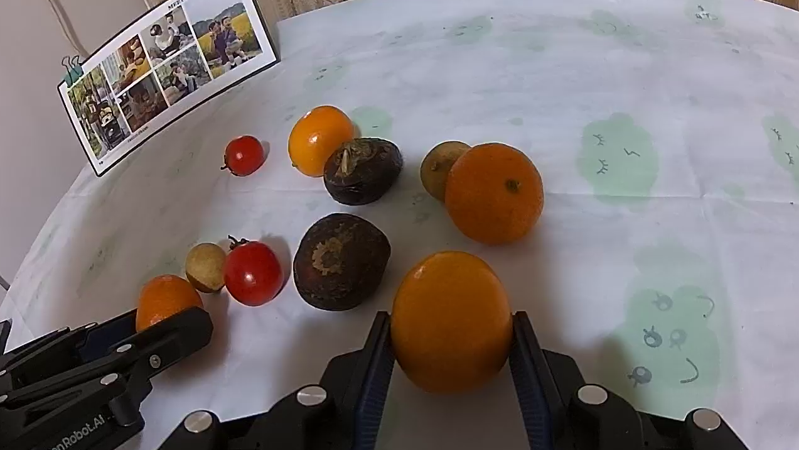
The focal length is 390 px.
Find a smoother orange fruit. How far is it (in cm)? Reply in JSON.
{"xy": [321, 131], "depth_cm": 20.0}
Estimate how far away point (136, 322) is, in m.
0.134
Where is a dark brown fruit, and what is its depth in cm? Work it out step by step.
Position in the image: (343, 255)
Edges: (324, 309), (355, 216)
Apparent span = sqrt((355 - 324)**2 + (309 - 216)**2) = 98 px
Real span ~ 4.0 cm
Depth = focal length * real span / apparent span = 390 * 4.0 / 98 = 15.9 cm
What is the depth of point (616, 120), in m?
0.200
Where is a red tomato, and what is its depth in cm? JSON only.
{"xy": [255, 278], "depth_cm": 15.2}
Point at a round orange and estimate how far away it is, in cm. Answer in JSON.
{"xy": [450, 323], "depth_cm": 10.3}
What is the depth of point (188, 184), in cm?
25.6
